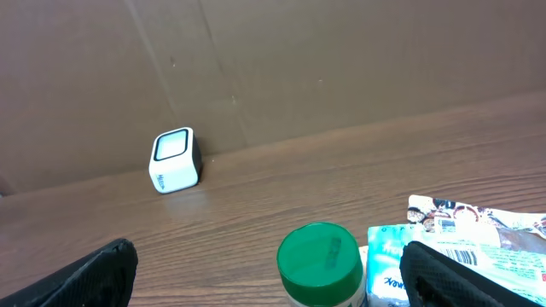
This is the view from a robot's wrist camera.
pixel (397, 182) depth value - 39.9 centimetres
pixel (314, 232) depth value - 23.7 centimetres
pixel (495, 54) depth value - 51.5 centimetres
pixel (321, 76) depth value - 57.0 centimetres
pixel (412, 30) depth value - 51.2 centimetres
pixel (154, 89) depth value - 62.5 centimetres
